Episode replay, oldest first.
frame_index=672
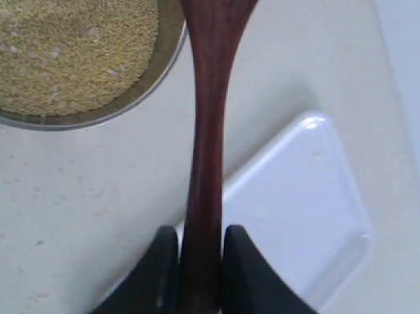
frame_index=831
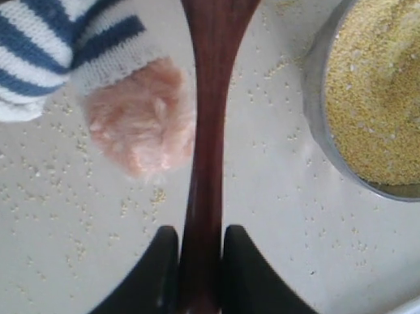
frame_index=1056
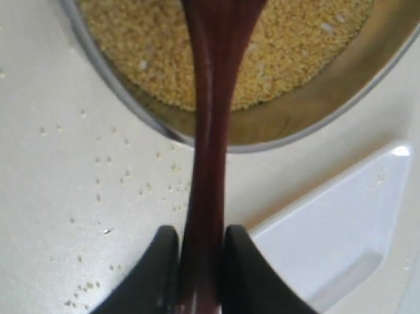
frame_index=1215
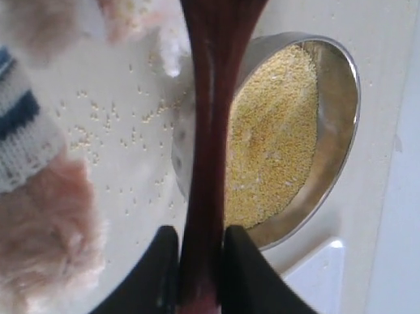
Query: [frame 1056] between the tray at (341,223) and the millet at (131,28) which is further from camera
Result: The tray.
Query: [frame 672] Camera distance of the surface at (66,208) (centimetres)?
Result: 25.9 centimetres.
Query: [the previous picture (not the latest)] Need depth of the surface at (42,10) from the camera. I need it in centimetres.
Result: 13.1 centimetres.
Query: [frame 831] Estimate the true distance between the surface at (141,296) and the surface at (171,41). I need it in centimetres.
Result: 20.5 centimetres.
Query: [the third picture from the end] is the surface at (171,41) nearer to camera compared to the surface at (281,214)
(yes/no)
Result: Yes.
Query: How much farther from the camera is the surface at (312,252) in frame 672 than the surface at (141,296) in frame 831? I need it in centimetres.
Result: 32.5 centimetres.
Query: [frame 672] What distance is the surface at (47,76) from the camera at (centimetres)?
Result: 19.7 centimetres.
